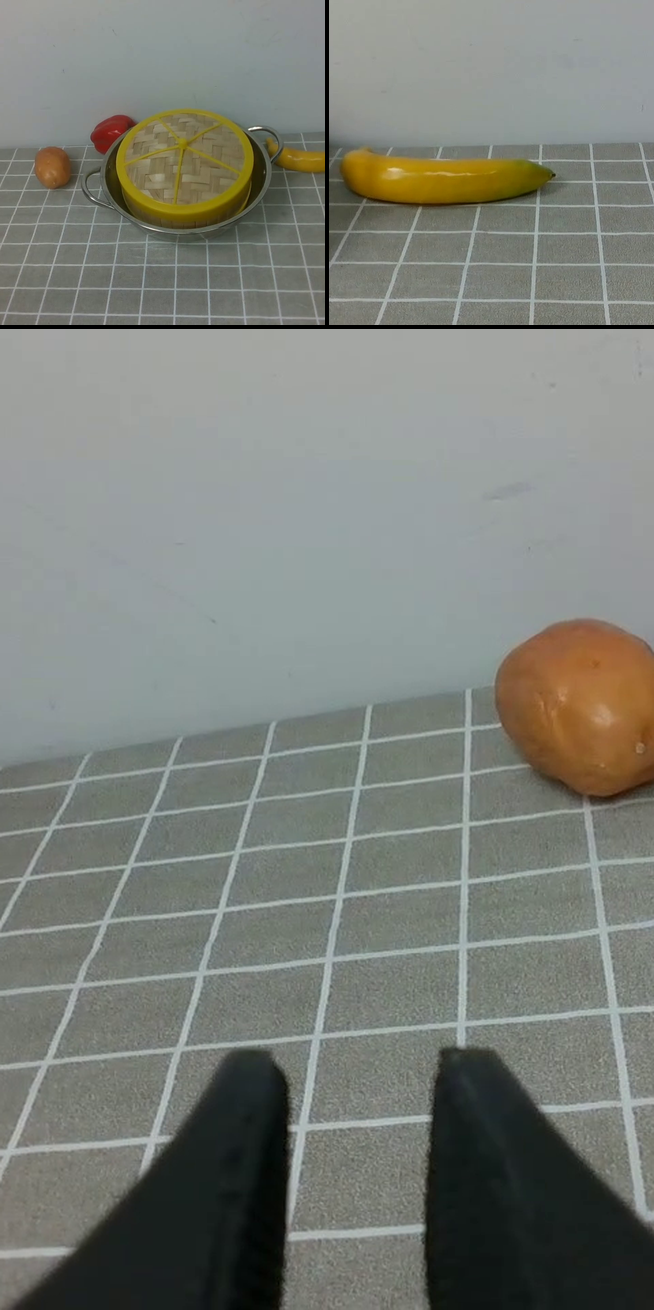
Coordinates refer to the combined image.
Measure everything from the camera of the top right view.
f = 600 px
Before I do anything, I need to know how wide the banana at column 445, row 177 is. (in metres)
approximately 0.036 metres
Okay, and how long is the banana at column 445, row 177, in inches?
approximately 6.6 inches
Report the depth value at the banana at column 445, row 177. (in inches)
approximately 18.8 inches
